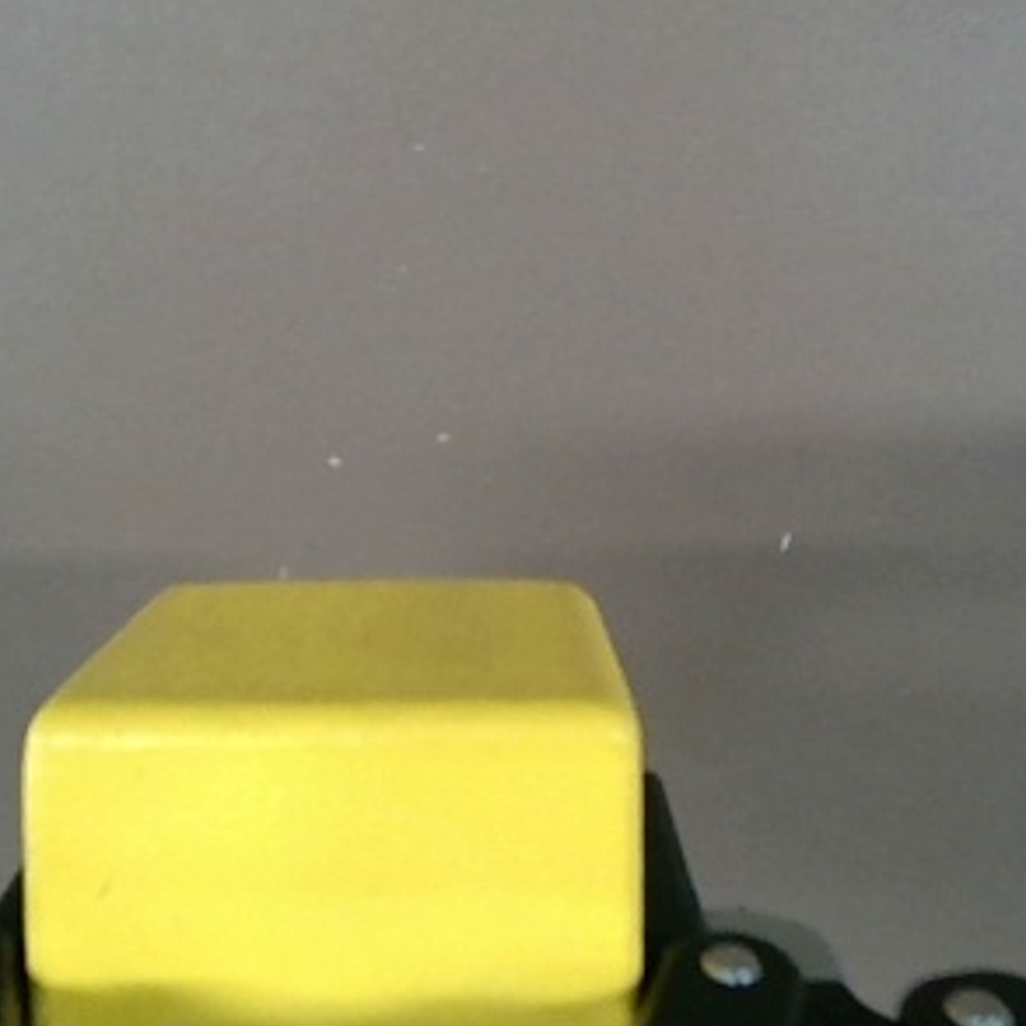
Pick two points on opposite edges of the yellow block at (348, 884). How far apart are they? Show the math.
Real span ≈ 4.9 cm
Endpoints: (29, 884), (639, 884)
Apparent span = 639 − 29 = 610 px
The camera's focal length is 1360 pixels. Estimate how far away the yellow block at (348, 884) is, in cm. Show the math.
Distance = focal length × real span ÷ apparent span = 1360 × 4.9 ÷ 610 = 10.9 cm
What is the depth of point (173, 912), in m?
0.11
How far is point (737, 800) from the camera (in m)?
0.27
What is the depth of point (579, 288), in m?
0.26
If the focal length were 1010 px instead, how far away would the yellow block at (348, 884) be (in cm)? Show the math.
Distance = focal length × real span ÷ apparent span = 1010 × 4.9 ÷ 610 = 8.1 cm
